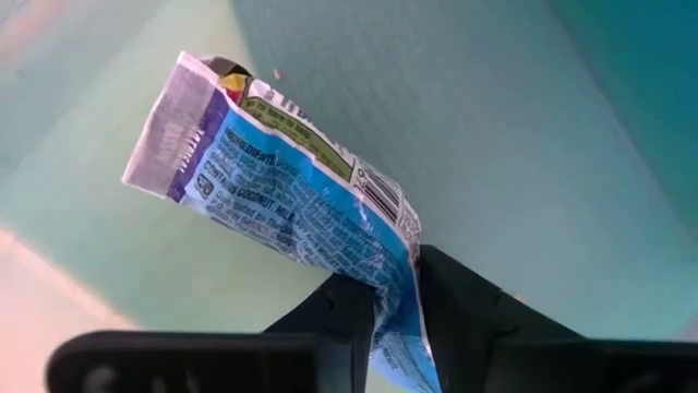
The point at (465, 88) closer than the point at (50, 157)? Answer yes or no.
no
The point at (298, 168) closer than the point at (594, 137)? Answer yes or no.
yes
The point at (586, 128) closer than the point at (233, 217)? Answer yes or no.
no
